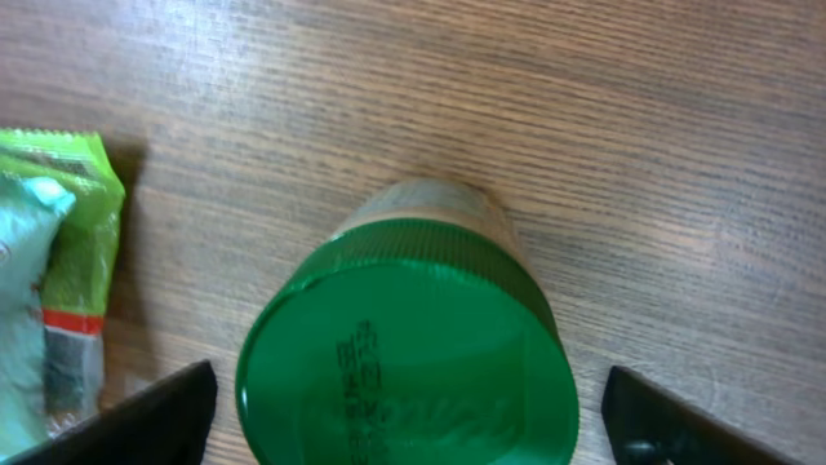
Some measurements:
<question>If the aim is to nudge the packet at 58,155 so it ends up further from the green cap at 405,370, should the gripper contact the packet at 58,155 on its left or right side from the camera's perspective?</question>
<answer>right</answer>
<question>If I poke the right side of the green cap at 405,370, as seen in the image, does it move closer to the packet at 58,155?</question>
<answer>yes</answer>
<question>If the gripper traveled in a straight line from the camera to each object, which trip would be shorter, the green cap at 405,370 or the packet at 58,155?</question>
<answer>the green cap</answer>
